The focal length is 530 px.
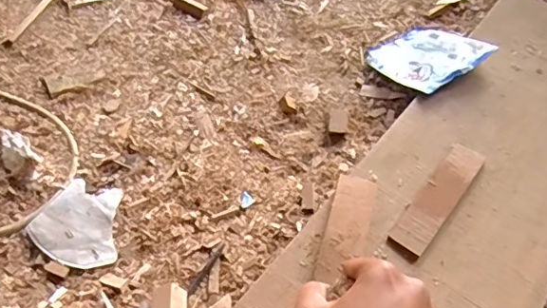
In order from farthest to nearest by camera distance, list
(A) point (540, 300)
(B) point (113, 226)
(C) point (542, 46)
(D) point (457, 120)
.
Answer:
(C) point (542, 46) > (D) point (457, 120) > (B) point (113, 226) > (A) point (540, 300)

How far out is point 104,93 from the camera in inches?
32.91

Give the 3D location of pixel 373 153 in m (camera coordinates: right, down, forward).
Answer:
(0.139, -0.001, 0.736)

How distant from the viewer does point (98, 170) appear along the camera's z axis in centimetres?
75.0

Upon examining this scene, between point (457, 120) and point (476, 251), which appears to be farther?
point (457, 120)

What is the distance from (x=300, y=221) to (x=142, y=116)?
0.963 feet

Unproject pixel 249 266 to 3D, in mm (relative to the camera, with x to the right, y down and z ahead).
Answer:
(-31, 144, 678)

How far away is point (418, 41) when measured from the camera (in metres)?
0.919

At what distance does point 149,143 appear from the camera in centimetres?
78.0

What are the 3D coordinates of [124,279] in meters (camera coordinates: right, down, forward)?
(-0.189, 0.160, 0.675)

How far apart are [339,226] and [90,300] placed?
321 millimetres

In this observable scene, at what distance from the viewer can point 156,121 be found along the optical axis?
80.4cm

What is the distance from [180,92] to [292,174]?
0.756ft

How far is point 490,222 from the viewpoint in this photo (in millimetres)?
689

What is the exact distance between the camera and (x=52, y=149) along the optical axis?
768 mm

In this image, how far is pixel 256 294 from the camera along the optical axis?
0.616 m

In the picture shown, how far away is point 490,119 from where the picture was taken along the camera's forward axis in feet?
2.569

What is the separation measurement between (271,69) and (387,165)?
28.6 centimetres

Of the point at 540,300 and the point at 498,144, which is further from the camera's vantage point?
the point at 498,144

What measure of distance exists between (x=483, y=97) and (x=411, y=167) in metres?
0.185

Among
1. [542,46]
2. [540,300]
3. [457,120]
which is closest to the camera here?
[540,300]

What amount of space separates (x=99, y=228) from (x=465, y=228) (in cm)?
47.6

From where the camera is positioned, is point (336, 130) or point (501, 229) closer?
point (501, 229)
